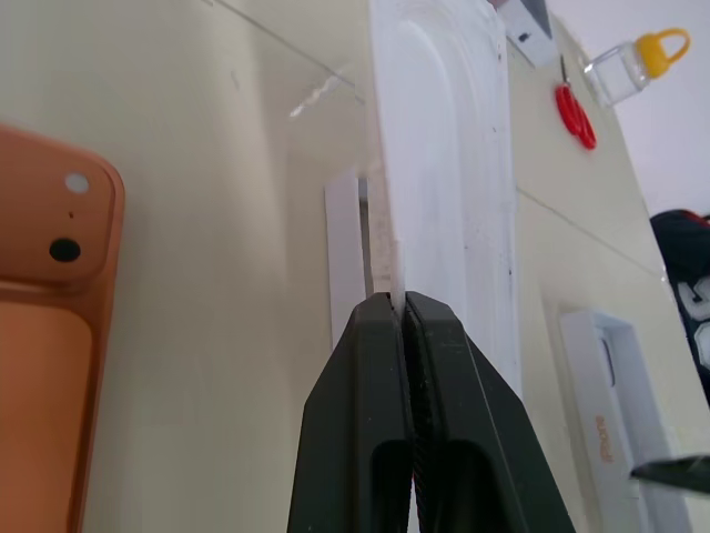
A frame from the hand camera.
When you look at this photo, can you tell me which of the two, the point at (384, 352) or the point at (321, 179), is positioned farther away from the camera that took it? Use a full sentence.
Answer:
From the camera's viewpoint, the farther of the point at (384, 352) and the point at (321, 179) is the point at (321, 179).
Which is closer: the point at (570, 304), the point at (251, 172)? Use a full sentence.
Answer:
In the comparison between the point at (570, 304) and the point at (251, 172), the closer to the camera is the point at (251, 172).
Tell me the distance from the viewpoint to the point at (18, 337). Use a full sentence.
Answer:
From the viewpoint of this photo, the point at (18, 337) is 10.7 cm away.
